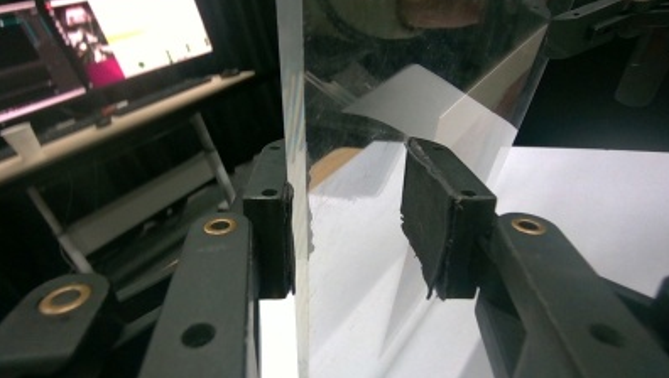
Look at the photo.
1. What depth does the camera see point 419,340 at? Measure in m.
The depth is 0.31 metres.
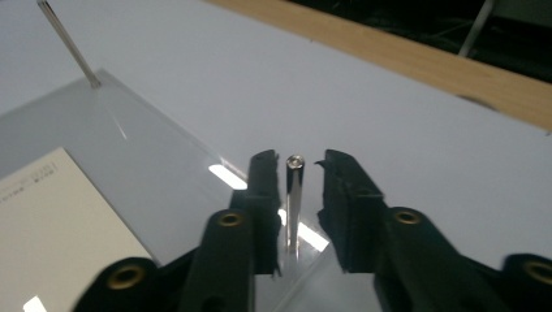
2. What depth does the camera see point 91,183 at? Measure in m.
The depth is 0.17 metres.
